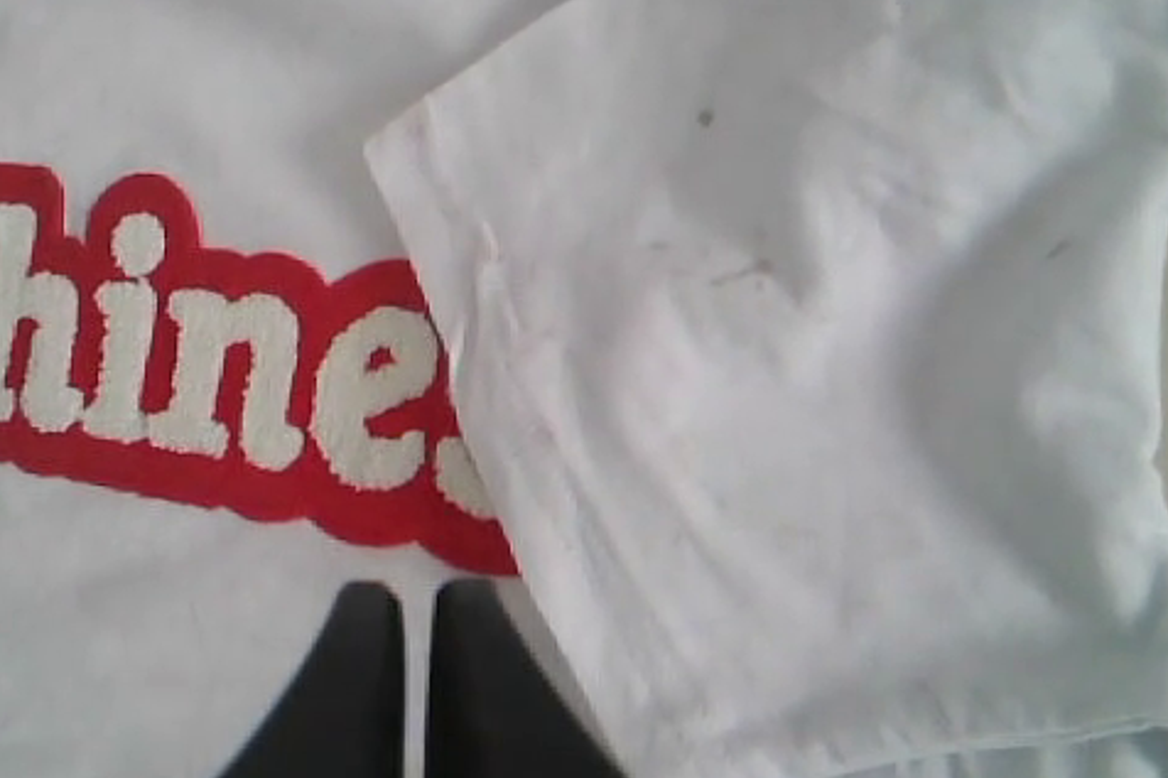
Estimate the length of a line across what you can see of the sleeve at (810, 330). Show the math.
Actual span ≈ 14.1 cm
Edges: (440, 330), (1159, 330)
Apparent span = 1159 − 440 = 719 px
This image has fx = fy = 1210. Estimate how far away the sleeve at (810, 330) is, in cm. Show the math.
Depth = focal length × actual span ÷ apparent span = 1210 × 14.1 ÷ 719 = 23.7 cm
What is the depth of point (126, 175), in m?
0.346
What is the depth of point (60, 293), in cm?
35.3
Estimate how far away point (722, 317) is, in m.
0.248
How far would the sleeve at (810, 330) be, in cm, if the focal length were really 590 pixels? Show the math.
Depth = focal length × actual span ÷ apparent span = 590 × 14.1 ÷ 719 = 11.6 cm
